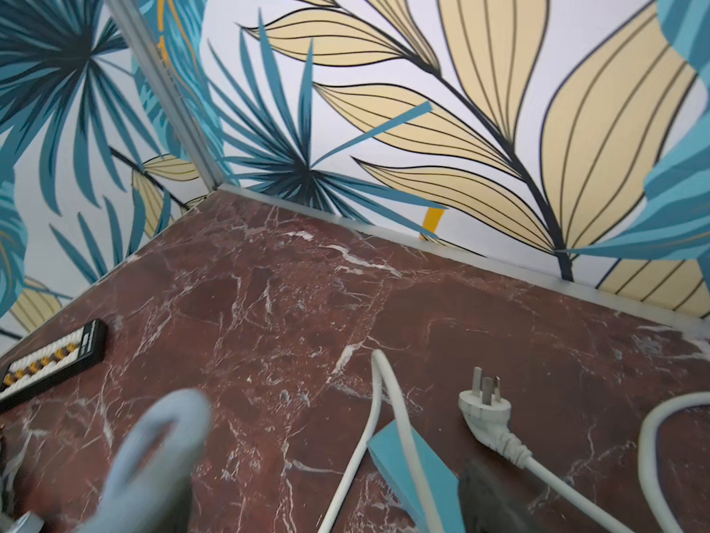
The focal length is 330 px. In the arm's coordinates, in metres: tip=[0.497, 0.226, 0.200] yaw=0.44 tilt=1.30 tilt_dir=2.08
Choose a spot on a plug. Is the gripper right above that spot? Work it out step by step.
Plug: at (486, 410)
Where the gripper would land: below the image
Gap right in the image ≈ 0.086 m
Gap up in the image ≈ 0.086 m
Image right, in the arm's axes = (cos(yaw), sin(yaw)) = (cos(0.44), sin(0.44)) = (0.905, 0.426)
Image up, in the arm's axes = (-sin(yaw), cos(yaw)) = (-0.426, 0.905)
Move = gap right * image right + gap up * image up = 0.086 * (0.905, 0.426) + 0.086 * (-0.426, 0.905) = (0.041, 0.114) m
New position = tip + move = (0.497, 0.226) + (0.041, 0.114) = (0.538, 0.340) m
Distance to move = sqrt(0.041^2 + 0.114^2) = 0.121 m
Lined up (within 0.02 m)? 0.121 >= 0.02, so no
